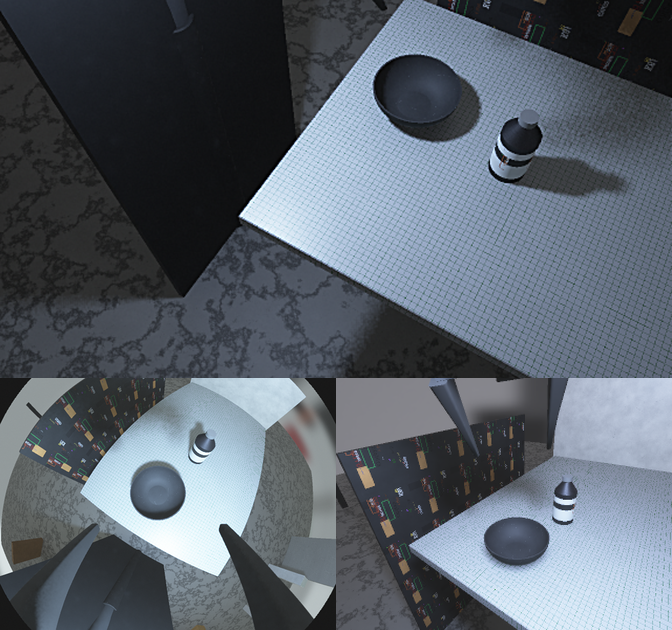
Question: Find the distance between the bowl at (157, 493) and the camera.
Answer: Around 38.3 centimeters

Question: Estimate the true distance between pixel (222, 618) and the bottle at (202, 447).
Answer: Around 248.5 centimeters

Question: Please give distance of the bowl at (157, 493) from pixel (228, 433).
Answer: Around 46.8 centimeters

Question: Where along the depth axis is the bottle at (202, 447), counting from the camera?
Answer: Around 30.4 centimeters

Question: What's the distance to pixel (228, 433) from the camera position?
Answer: Around 44.9 centimeters

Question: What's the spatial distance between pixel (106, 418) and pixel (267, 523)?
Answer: Around 230.5 centimeters

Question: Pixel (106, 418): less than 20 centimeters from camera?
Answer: No

